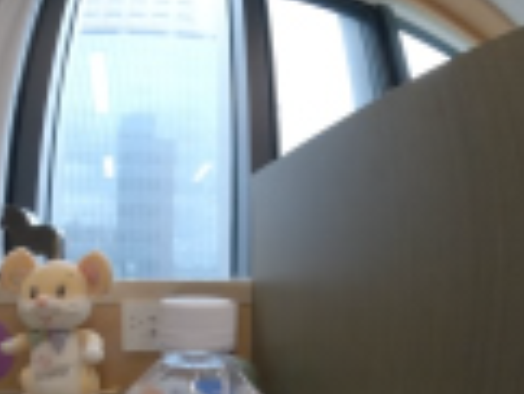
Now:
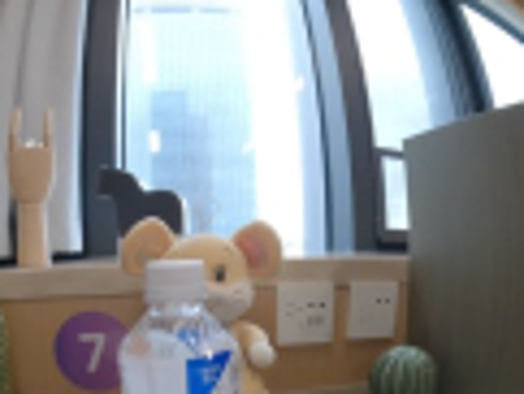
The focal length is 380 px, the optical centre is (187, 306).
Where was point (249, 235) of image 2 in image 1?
[88, 262]
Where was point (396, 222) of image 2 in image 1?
hidden
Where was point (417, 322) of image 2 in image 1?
[257, 338]
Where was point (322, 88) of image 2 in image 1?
[238, 123]
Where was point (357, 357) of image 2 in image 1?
hidden
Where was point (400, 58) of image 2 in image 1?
[324, 91]
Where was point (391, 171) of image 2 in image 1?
hidden
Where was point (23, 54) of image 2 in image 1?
out of view
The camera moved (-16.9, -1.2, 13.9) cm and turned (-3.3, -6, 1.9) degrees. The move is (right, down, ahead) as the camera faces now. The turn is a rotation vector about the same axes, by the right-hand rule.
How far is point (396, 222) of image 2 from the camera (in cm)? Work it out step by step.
Match in image 1: hidden, so can't triangulate
Depth ~ 109.6 cm
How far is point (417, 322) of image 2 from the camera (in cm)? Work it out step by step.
Match in image 1: (257, 338)
Lens distortion: too large to triangulate
Depth ~ 52.0 cm
